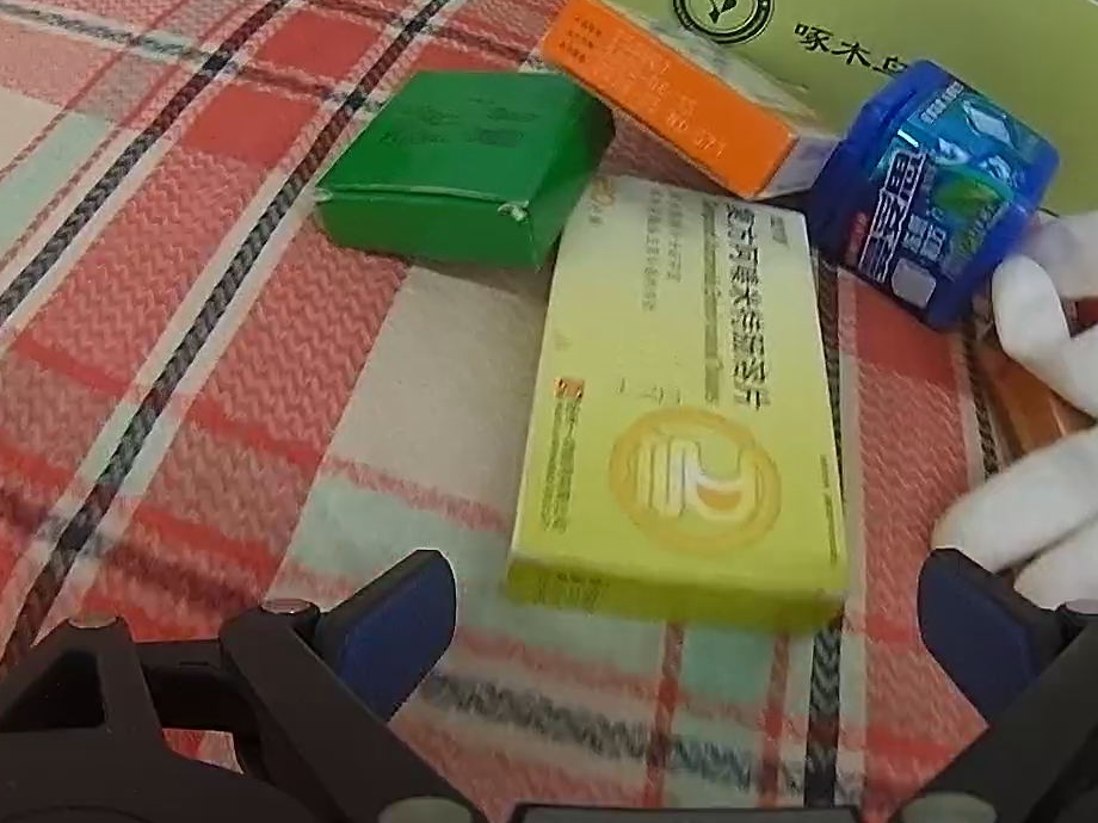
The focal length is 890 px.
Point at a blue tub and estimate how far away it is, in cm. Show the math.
Pixel: (937, 190)
Edge pixels: (844, 137), (1016, 248)
Span in the image = sqrt((1016 - 844)^2 + (248 - 137)^2) = 205 px
Physical span ≈ 5.8 cm
Distance from the camera = focal length * physical span / span in the image = 890 * 5.8 / 205 = 25.2 cm
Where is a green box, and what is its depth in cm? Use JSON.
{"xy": [472, 166], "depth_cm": 20.3}
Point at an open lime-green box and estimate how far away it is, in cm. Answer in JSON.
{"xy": [949, 41], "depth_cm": 29.0}
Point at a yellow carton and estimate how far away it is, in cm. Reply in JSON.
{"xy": [686, 422], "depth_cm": 18.3}
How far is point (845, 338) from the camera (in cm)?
24.8
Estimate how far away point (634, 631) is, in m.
0.17
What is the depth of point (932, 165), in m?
0.23
